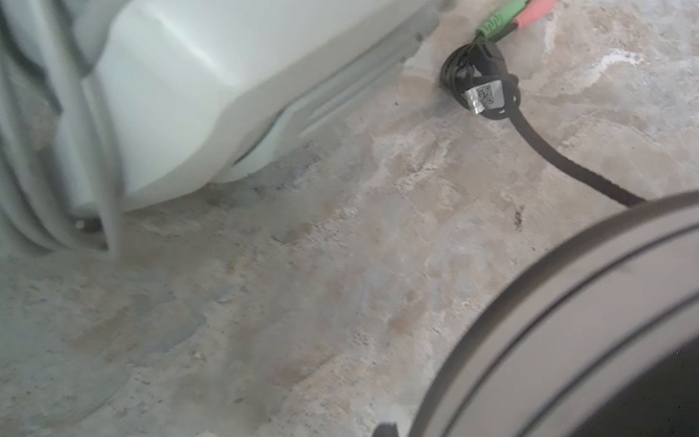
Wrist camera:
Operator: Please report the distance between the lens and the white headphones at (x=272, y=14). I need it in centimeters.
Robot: 7.4 cm
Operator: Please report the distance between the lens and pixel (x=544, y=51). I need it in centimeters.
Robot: 20.7 cm
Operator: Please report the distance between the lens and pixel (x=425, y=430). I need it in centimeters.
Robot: 6.7 cm
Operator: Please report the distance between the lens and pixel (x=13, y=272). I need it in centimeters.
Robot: 13.9 cm
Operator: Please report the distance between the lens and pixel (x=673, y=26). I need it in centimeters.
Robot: 23.9 cm
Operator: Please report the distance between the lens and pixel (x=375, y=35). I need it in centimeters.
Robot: 8.4 cm
